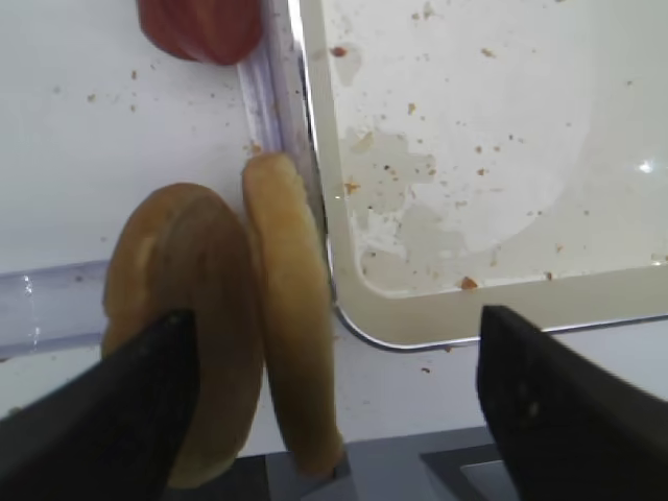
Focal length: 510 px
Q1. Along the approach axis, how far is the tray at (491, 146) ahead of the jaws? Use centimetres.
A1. around 8.9 cm

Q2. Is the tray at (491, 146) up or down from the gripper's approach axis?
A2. up

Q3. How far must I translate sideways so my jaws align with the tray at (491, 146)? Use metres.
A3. 0.059 m to the right

